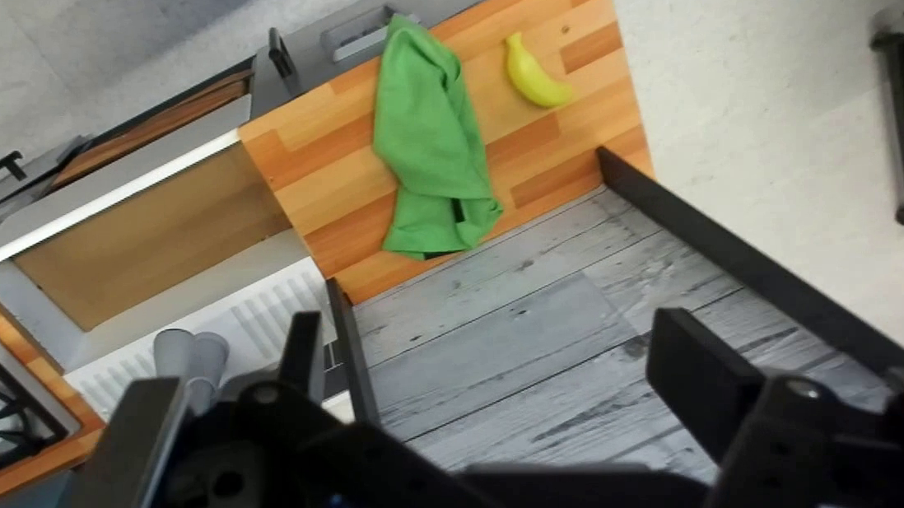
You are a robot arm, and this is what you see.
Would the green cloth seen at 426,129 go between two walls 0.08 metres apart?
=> no
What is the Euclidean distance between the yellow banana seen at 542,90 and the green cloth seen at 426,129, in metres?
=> 0.124 metres
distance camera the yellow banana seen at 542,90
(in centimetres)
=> 59.4 centimetres
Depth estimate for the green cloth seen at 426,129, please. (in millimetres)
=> 581 millimetres
